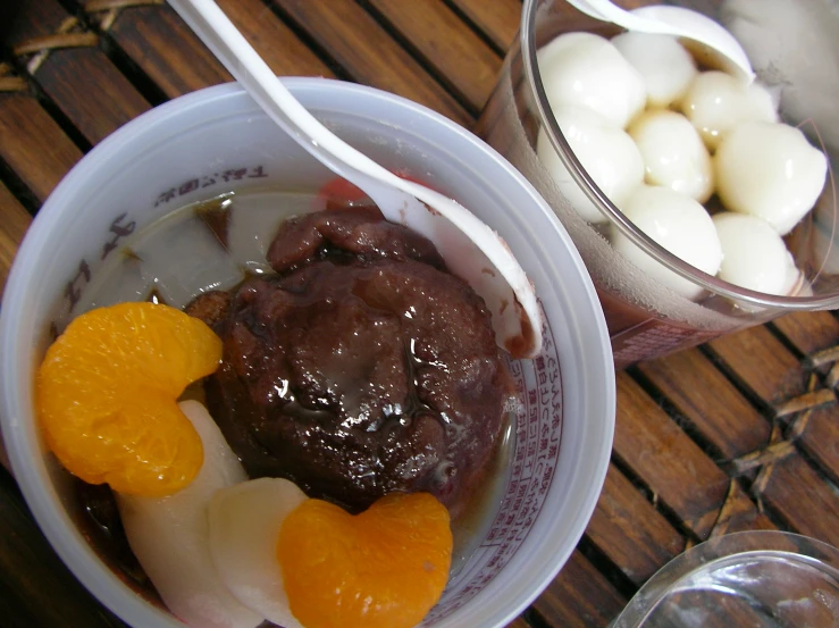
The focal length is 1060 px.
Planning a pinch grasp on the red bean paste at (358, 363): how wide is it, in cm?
I'd estimate 5.6 centimetres.
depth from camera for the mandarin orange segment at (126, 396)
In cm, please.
I'd estimate 18.3 centimetres.
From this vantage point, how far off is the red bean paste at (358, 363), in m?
The camera is 0.201 metres from the red bean paste at (358, 363).
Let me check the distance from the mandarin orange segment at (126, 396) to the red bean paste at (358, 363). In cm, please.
Close to 4.3 centimetres.
